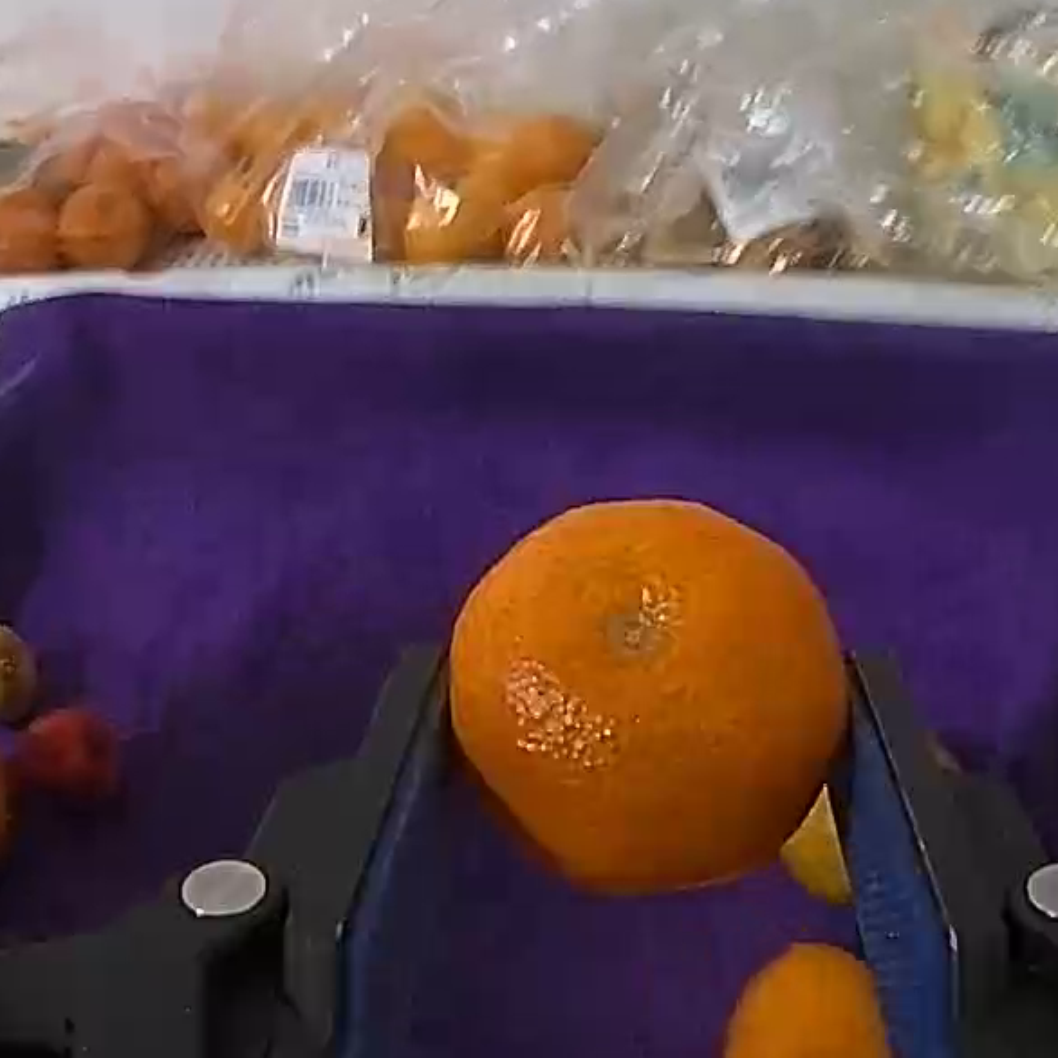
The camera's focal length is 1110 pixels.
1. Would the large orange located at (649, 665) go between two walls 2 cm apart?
No.
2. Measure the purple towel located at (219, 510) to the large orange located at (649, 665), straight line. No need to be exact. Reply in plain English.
Looks like 23 cm.
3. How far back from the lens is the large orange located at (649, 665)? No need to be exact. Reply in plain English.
Around 10 cm.
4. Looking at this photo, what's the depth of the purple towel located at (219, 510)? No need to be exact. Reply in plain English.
About 29 cm from the camera.
